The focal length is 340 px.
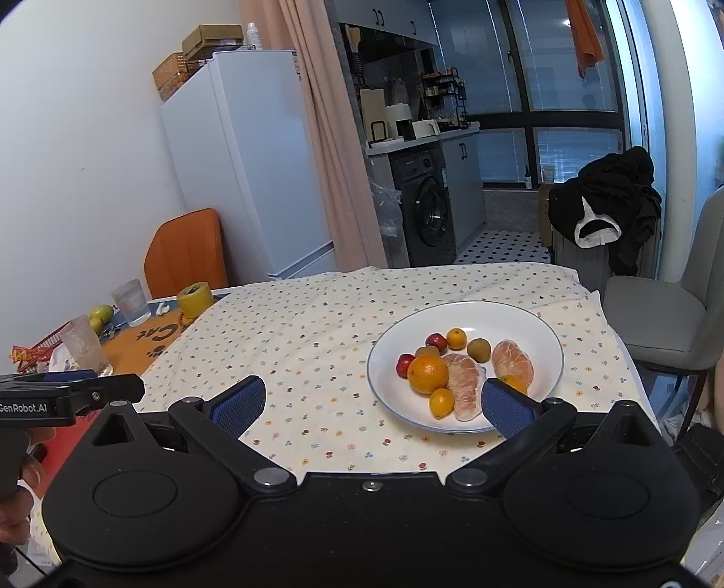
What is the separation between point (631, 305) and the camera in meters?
0.826

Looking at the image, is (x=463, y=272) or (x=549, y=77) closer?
(x=463, y=272)

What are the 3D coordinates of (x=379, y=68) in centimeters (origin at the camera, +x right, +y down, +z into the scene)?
(5.8, -183.3, 223.2)

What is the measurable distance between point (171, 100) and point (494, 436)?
60.55 inches

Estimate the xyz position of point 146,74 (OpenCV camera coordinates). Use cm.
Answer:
(-102.3, -101.9, 101.0)

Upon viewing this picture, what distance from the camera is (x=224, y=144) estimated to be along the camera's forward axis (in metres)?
0.997

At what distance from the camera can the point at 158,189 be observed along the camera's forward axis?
121.9 centimetres

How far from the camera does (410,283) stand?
0.586m

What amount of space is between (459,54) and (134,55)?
2.468 meters

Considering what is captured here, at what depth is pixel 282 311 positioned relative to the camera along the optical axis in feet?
1.931

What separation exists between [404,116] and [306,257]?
4.470 ft

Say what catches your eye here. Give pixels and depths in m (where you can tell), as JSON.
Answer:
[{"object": "grey chair", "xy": [670, 317]}, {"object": "white plate", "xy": [534, 326], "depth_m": 0.351}]

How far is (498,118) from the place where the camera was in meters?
2.332

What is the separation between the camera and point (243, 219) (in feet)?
3.710

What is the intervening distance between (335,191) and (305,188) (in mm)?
139

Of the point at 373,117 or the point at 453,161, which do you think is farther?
the point at 453,161

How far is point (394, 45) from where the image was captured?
69.38 inches
